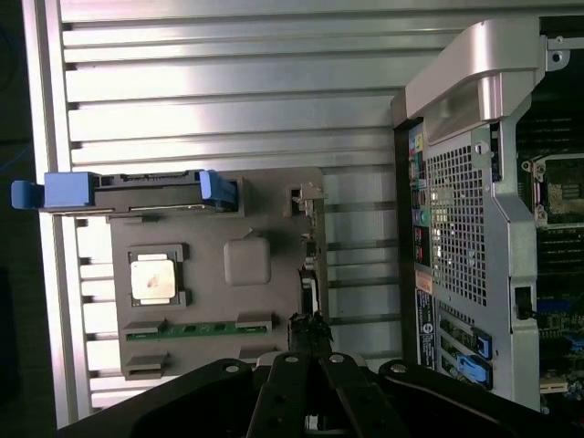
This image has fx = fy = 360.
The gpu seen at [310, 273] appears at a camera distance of 30.7 centimetres.
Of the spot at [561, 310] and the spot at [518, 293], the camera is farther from the spot at [561, 310].
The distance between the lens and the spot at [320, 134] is 37.5 centimetres.
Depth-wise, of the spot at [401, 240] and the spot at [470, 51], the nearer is the spot at [470, 51].
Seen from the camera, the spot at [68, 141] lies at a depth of 36.8 centimetres.
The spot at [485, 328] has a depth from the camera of 24.1 centimetres.
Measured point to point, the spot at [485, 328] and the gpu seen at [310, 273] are 13.6 centimetres apart.
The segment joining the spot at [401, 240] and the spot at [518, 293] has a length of 15.4 centimetres.
